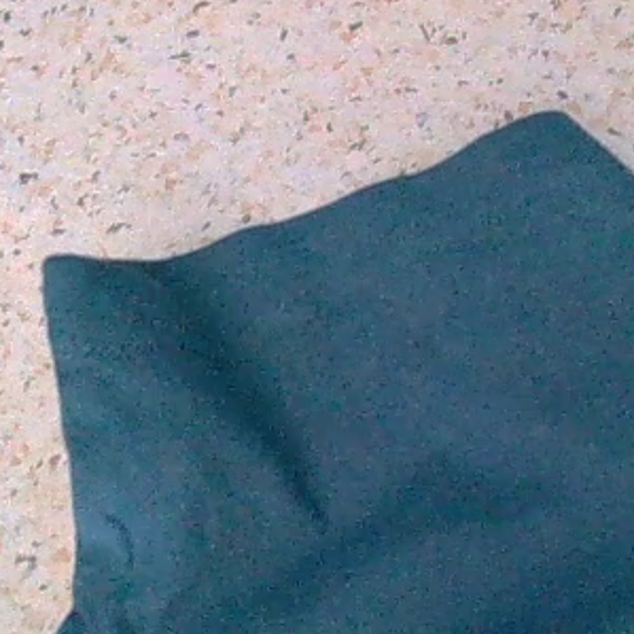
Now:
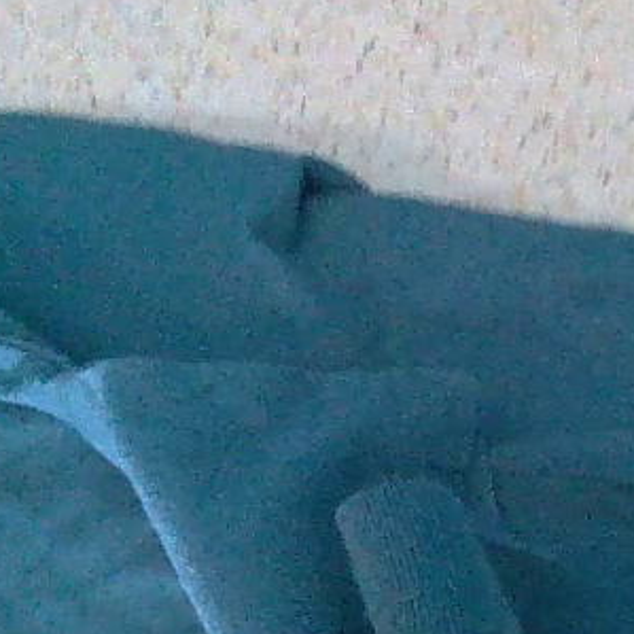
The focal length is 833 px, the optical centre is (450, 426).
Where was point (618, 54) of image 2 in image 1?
[279, 174]
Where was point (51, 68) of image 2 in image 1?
out of view
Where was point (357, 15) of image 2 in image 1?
out of view
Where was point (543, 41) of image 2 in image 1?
[183, 171]
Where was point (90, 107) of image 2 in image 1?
out of view
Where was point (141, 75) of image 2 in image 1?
out of view
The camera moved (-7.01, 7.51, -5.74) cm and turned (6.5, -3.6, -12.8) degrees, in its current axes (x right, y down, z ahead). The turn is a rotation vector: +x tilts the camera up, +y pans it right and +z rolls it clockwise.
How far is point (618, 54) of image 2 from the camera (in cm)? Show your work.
Same point in image 1: (279, 174)
Lens distortion: small
Without the rotation = (279, 174) rotated by (-6.5, 3.6, 12.8) degrees = (384, 251)
Parallax in x = 384 − 618 = -234 px
Pixels from centre = 384 − 450 = -66 px
Depth = (focal length × move right − pixels from centre × move ahead) / parallax = (833 × (-7.01) − (-66) × (-5.74)) / (-234) = (-5839.33 − 378.84) / (-234) = -6218.17 / (-234) = 26.6 cm
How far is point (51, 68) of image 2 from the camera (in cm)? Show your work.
Same point in image 1: out of view, so can't triangulate
Estimated depth ≈ 30.6 cm
